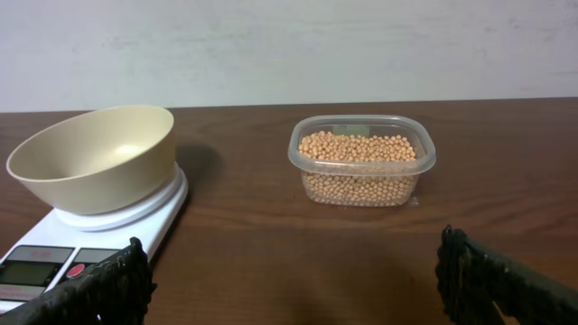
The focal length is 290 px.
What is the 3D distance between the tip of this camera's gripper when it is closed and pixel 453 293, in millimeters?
48

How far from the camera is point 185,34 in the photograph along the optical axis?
563mm

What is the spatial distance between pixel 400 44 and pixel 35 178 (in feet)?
1.898

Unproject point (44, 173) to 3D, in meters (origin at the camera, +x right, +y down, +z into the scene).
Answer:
(-0.278, 0.015, 0.334)

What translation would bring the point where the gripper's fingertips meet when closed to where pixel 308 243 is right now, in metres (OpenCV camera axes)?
(0.024, 0.052, 0.215)

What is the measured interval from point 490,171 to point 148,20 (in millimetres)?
628

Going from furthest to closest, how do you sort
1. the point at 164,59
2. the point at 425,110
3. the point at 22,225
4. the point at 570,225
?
the point at 164,59, the point at 425,110, the point at 22,225, the point at 570,225

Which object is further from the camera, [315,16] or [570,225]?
[315,16]

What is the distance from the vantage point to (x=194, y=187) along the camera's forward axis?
1.332 ft

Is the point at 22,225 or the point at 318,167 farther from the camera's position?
the point at 22,225

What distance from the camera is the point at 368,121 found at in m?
0.381

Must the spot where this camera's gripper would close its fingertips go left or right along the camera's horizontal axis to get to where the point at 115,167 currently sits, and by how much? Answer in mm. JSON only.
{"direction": "left", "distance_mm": 159}

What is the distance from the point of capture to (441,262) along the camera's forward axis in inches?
3.45

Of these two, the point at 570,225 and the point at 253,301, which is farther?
the point at 570,225

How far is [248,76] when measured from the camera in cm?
59.7

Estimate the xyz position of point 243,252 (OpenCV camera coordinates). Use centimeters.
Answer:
(-4.5, 9.6, 30.6)

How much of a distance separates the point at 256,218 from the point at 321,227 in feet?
0.255

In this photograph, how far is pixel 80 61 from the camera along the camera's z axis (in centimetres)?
61.4

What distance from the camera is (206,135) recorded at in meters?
0.530

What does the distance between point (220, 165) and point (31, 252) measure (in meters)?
0.237

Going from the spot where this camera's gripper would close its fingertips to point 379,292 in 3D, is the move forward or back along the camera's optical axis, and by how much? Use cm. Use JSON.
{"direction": "forward", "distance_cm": 16.3}

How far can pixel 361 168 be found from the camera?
29.5 centimetres

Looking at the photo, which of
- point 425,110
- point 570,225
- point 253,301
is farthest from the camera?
point 425,110

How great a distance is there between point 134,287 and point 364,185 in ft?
0.864

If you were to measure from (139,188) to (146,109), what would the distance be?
0.130 m

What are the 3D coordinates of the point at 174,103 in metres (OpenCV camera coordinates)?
(-0.247, -0.127, 0.647)

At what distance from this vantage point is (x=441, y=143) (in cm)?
45.5
